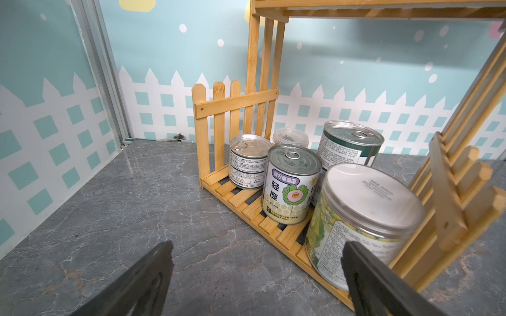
Ignoring sideways offset, the white-lidded jar at (368,210) is ahead of the fingertips along the gripper's pointing direction by 0.05 m.
To center on the white-lidded jar at (368,210), the arm must translate right.
